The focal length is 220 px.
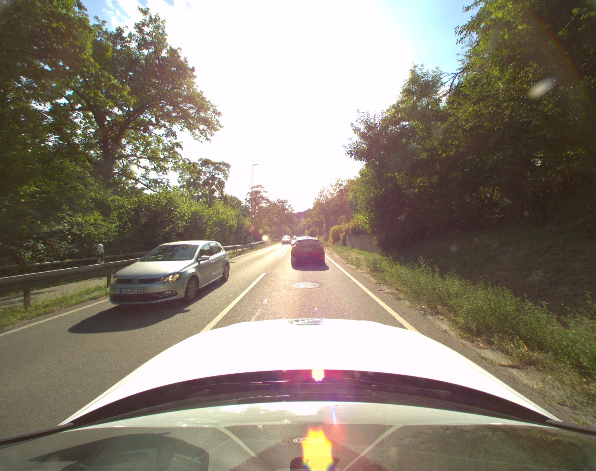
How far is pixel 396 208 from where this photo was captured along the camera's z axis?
11525 mm

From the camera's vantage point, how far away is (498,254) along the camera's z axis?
6.07m

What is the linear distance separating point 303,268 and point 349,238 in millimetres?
14645

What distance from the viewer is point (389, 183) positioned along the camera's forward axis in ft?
39.4

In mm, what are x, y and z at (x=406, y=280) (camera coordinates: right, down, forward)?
(2792, 1224, 5968)

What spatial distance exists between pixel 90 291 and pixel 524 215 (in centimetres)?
1356

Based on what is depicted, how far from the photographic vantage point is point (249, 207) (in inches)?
2157

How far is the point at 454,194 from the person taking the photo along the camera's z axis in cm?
937

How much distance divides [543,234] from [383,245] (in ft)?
23.4

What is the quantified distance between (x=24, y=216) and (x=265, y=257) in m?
11.3

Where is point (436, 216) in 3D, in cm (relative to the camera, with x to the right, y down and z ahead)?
(597, -75, 990)

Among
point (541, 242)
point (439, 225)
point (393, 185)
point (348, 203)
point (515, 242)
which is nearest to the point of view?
point (541, 242)

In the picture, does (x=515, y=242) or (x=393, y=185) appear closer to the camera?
(x=515, y=242)

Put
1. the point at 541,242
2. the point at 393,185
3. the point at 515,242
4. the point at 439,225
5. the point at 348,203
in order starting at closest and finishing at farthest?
the point at 541,242, the point at 515,242, the point at 439,225, the point at 393,185, the point at 348,203

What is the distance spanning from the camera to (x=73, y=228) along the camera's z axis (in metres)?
9.04

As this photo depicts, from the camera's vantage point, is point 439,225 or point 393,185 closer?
point 439,225

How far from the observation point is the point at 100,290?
6.56m

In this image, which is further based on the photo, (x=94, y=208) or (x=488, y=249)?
(x=94, y=208)

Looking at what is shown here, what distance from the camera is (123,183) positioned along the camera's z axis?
2119 centimetres

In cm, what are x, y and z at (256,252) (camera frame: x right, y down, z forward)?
(-438, 173, 2155)

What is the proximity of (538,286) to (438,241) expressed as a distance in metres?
5.12

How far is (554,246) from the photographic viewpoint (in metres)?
5.14

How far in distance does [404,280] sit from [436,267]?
7.72ft
